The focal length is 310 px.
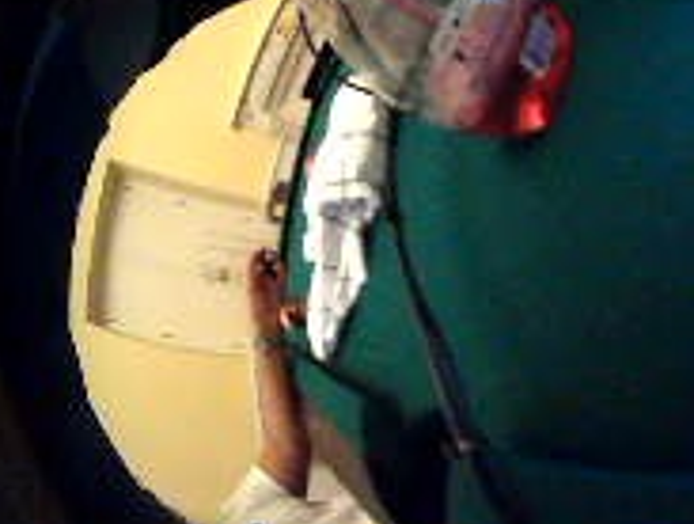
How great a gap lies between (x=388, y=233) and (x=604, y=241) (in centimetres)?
21.9

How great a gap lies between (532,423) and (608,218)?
0.112 m

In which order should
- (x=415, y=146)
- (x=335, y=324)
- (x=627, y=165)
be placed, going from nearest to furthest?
(x=627, y=165) → (x=415, y=146) → (x=335, y=324)

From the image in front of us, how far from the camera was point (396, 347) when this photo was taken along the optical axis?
26.9 cm

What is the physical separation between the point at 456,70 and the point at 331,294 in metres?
0.300

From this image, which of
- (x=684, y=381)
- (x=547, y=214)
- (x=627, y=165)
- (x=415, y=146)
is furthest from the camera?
(x=415, y=146)

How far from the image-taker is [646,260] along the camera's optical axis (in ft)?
0.262

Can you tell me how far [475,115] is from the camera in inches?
4.93

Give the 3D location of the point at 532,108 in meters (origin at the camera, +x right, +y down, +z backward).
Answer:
(0.088, -0.077, -0.121)

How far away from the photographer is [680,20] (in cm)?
4.7

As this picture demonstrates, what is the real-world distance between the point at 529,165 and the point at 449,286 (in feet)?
0.319

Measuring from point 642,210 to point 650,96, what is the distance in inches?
2.21

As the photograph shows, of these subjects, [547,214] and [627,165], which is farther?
[547,214]

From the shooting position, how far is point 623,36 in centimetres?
8.0

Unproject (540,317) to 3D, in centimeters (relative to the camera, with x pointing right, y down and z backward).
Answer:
(9.0, 3.1, -13.1)

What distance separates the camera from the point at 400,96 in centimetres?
12.8

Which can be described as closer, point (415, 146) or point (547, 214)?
point (547, 214)

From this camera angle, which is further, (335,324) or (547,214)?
(335,324)

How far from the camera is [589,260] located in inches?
4.17

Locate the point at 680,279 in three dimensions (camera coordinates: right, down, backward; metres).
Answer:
(0.114, 0.015, -0.066)

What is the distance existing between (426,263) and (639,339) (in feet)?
0.537

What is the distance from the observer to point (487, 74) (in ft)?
0.348

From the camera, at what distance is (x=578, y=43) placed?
0.357 ft
